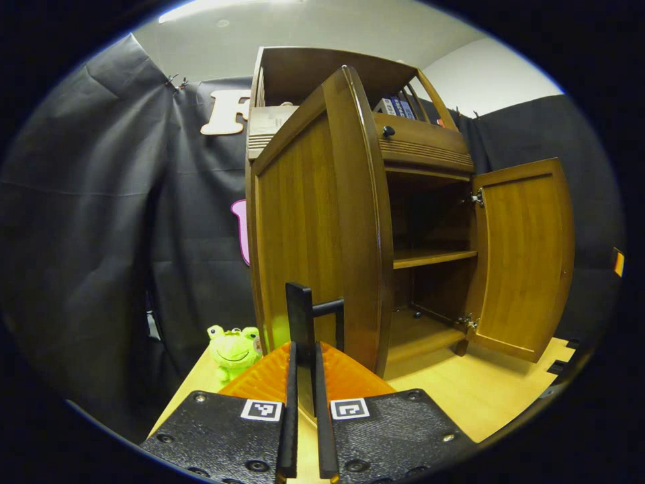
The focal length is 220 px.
How much farther from the camera is the surface at (184, 122) than the surface at (460, 267) (m)? No need to be exact. Reply in plain English.

In this image, the surface at (184, 122) is behind the surface at (460, 267) by roughly 0.10 metres.

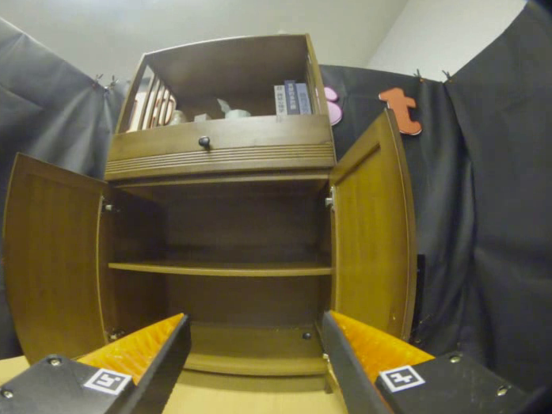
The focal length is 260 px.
How much farther from the camera is the surface at (278, 110) than the surface at (89, 195) (m)? No need to be exact. Reply in plain English.

In this image, the surface at (278, 110) is behind the surface at (89, 195) by roughly 0.30 metres.

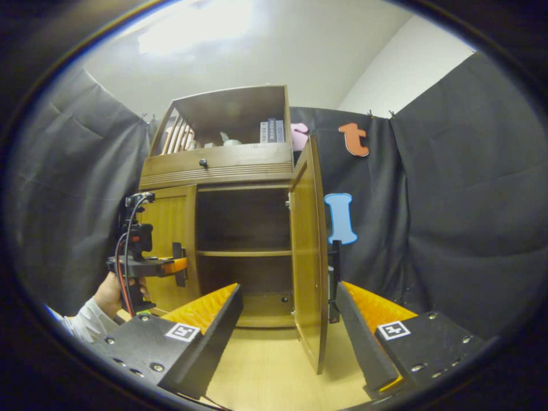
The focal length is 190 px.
How much farther from the camera is the surface at (335, 166) than the surface at (257, 297) (m)? No need to be exact. Reply in plain English.

In this image, the surface at (335, 166) is behind the surface at (257, 297) by roughly 0.17 metres.

